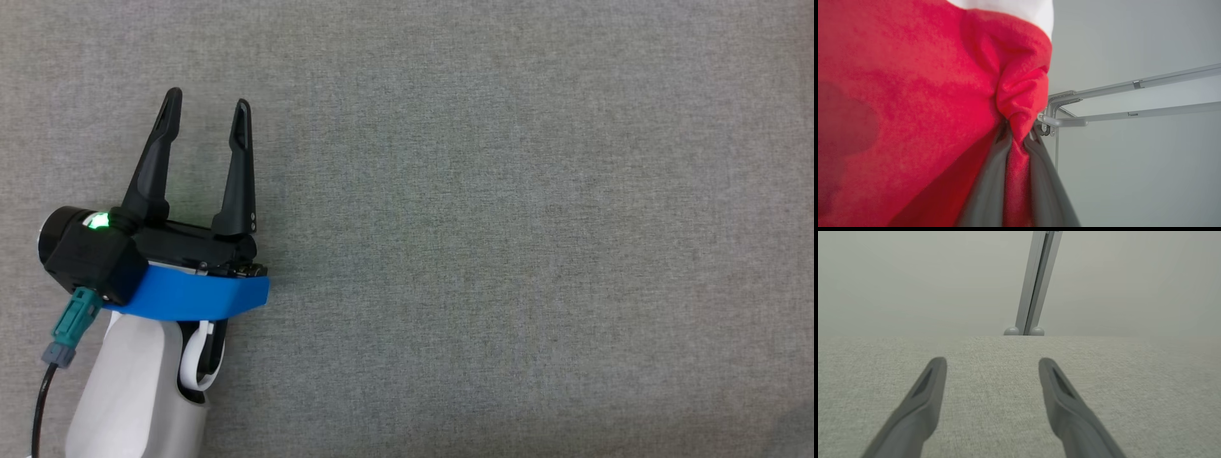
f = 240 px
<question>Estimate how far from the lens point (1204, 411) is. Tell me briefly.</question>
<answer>Around 8.2 in.</answer>
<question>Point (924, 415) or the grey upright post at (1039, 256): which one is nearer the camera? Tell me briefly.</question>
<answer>Point (924, 415) is closest.</answer>
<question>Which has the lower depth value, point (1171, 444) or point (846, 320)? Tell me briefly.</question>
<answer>point (1171, 444)</answer>
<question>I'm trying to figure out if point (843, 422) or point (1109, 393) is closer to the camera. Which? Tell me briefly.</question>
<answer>Point (843, 422) is closer to the camera.</answer>
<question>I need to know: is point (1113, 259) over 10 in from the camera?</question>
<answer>yes</answer>
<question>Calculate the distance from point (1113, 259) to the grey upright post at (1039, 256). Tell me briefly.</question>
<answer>My estimate is 7.4 in.</answer>
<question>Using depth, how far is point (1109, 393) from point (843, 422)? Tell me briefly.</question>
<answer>Close to 7.8 in.</answer>
